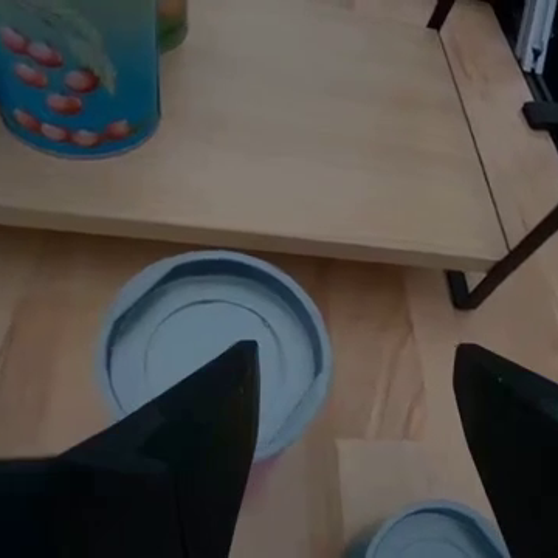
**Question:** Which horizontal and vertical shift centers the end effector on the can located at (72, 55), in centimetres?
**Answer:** left: 9.6 cm; up: 7.1 cm

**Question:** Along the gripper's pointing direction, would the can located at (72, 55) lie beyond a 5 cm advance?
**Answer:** yes

